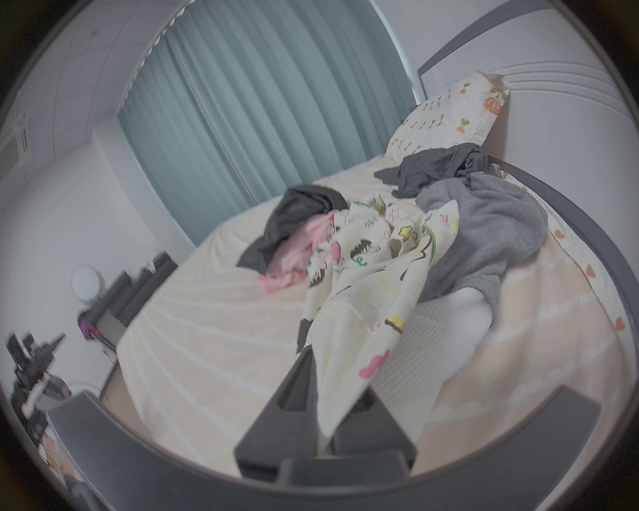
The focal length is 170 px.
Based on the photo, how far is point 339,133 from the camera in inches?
45.87

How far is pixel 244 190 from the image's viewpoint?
64.93 inches

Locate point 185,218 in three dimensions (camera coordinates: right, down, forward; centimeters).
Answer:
(-202.4, -55.9, 216.9)

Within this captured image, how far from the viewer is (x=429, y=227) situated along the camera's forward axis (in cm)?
11.3

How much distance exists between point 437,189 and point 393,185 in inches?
9.74

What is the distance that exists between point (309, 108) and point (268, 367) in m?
1.542

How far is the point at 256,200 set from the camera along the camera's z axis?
1713mm

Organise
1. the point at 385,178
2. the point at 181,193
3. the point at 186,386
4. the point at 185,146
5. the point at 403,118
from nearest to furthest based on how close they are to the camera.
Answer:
1. the point at 186,386
2. the point at 385,178
3. the point at 403,118
4. the point at 185,146
5. the point at 181,193

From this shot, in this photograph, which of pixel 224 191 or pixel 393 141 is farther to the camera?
pixel 224 191

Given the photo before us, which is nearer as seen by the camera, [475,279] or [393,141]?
[475,279]

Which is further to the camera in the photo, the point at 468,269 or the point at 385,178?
the point at 385,178

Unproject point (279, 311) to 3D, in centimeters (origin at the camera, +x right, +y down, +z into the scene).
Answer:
(-7.7, 10.8, 32.0)

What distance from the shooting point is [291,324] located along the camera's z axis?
284mm

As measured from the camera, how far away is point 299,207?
0.398 meters

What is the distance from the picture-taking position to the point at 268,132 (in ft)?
4.068

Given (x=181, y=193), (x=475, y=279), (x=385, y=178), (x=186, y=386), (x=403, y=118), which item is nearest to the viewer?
(x=475, y=279)

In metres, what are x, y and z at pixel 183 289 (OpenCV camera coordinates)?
(-0.654, 0.162, 0.691)

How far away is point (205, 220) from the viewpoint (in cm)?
209.2

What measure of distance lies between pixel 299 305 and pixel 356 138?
4.455 feet

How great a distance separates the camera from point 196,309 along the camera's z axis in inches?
19.00

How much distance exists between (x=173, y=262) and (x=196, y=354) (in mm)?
2697

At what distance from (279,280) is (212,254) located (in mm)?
744

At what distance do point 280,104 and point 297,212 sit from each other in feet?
4.336
